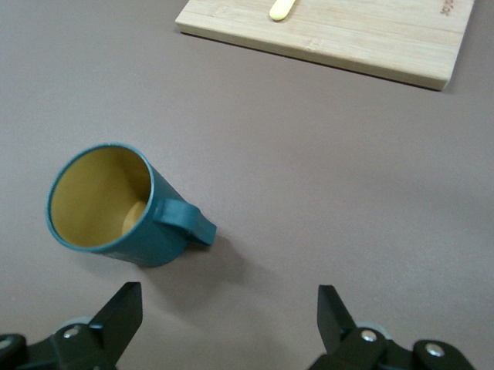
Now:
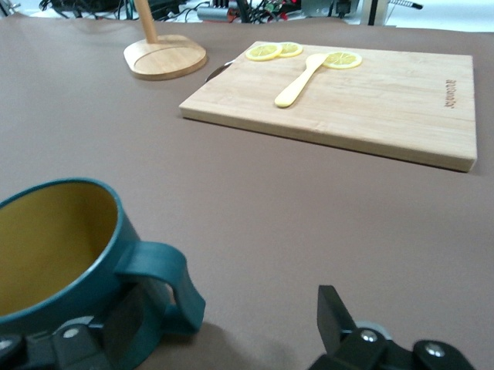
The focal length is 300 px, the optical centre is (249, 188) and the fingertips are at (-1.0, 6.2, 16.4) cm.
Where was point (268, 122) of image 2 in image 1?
[263, 40]
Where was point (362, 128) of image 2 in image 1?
[352, 46]
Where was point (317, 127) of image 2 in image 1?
[309, 46]
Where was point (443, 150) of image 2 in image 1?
[422, 71]
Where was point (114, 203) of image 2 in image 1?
[144, 162]
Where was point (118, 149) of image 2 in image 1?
[126, 73]
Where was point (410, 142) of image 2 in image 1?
[393, 62]
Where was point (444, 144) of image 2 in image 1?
[424, 63]
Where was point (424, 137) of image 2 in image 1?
[409, 55]
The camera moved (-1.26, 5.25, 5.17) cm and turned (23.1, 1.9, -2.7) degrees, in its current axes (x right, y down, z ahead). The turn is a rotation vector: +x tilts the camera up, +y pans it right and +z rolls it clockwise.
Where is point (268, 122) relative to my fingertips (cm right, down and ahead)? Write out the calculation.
Match in image 1: (263, 40)
Lens distortion: small
Corrected for the turn = (263, 40) rotated by (-23.1, -1.9, 2.7) degrees = (256, 172)
Parallax in y = 172 - 122 = 50 px
Pixels from centre = 172 - 188 = -16 px
Depth = (focal length · move down - pixels from centre · move ahead) / parallax = (300 · 5.25 - (-16) · 5.17) / 50 = (1575 - (-82.72)) / 50 = 1657.72 / 50 = 33.2 cm
Right of the camera = (x - centre x) · depth / focal length = (268 - 249) · 33.2 / 300 = 2.1 cm
Down from the camera = (y - centre y) · depth / focal length = (122 - 188) · 33.2 / 300 = -7.3 cm
From the fingertips = (right, down, depth) - fingertips = (2.1, -7.3, 33.2) - (-1.0, 6.2, 16.4) = (3.1, -13.5, 16.8) cm
Between the fingers? no
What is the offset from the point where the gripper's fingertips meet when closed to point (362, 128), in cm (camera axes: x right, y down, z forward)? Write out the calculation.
Match in image 1: (352, 46)
Lens distortion: small
Corrected for the turn = (352, 46) rotated by (-23.1, -1.9, 2.7) degrees = (335, 181)
Parallax in y = 181 - 128 = 53 px
Pixels from centre = 181 - 188 = -7 px
Depth = (focal length · move down - pixels from centre · move ahead) / parallax = (300 · 5.25 - (-7) · 5.17) / 53 = (1575 - (-36.19)) / 53 = 1611.19 / 53 = 30.4 cm
Right of the camera = (x - centre x) · depth / focal length = (362 - 249) · 30.4 / 300 = 11.5 cm
Down from the camera = (y - centre y) · depth / focal length = (128 - 188) · 30.4 / 300 = -6.1 cm
From the fingertips = (right, down, depth) - fingertips = (11.5, -6.1, 30.4) - (-1.0, 6.2, 16.4) = (12.5, -12.3, 14.0) cm
Between the fingers? no
